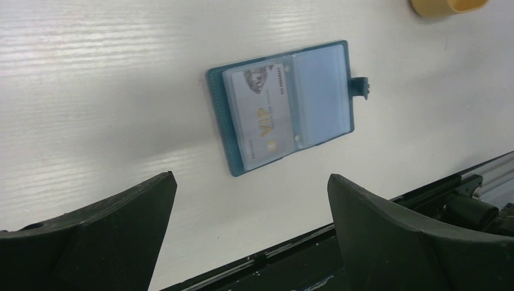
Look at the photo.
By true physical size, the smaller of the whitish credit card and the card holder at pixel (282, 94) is the whitish credit card.
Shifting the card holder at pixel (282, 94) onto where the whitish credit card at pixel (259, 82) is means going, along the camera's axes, 22 millimetres to the left, 8 millimetres up and 14 millimetres back.
